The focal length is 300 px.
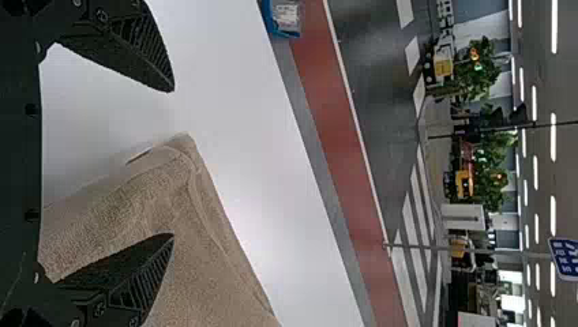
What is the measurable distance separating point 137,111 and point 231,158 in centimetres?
11.5

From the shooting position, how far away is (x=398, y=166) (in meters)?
4.530

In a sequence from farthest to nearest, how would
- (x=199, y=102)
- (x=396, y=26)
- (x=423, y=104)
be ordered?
1. (x=423, y=104)
2. (x=396, y=26)
3. (x=199, y=102)

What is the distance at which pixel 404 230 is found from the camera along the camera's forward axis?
4.483 m

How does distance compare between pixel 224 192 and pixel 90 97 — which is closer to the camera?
pixel 90 97

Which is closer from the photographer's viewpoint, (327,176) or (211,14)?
(211,14)

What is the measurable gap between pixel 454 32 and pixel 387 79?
10.624 m

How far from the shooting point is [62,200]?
205mm

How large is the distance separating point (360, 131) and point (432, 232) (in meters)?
4.557

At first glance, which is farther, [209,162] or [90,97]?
[209,162]

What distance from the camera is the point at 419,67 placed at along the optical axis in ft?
23.869

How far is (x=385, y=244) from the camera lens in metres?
3.446

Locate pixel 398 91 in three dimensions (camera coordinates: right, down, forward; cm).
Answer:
(186.6, -119.9, 501.5)

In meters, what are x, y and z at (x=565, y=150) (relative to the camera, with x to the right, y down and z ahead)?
(5.892, -0.251, 6.245)

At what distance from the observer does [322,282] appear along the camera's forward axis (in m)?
0.488

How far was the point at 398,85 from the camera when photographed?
506.5 cm

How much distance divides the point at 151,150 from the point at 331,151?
229.4 centimetres

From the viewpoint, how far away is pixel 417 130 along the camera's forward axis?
248.32 inches

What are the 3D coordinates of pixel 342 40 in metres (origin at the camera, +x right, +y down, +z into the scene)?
(0.539, -1.228, 2.956)

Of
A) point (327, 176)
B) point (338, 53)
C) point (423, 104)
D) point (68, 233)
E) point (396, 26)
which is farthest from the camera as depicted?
point (423, 104)

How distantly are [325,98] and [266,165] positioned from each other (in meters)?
2.177

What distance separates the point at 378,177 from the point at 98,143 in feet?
11.710

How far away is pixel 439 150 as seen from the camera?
8.634 m
